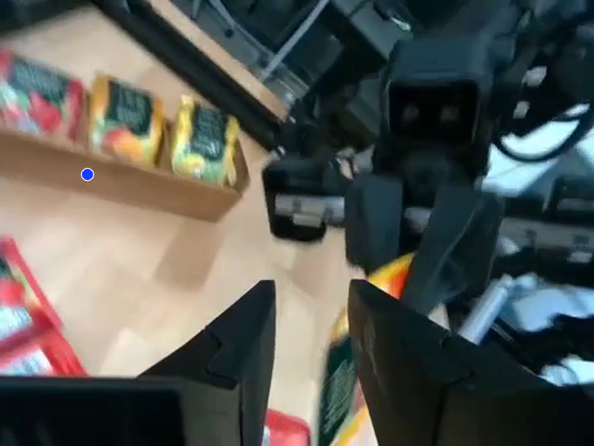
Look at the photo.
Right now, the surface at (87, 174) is 29 cm from the gripper tips.
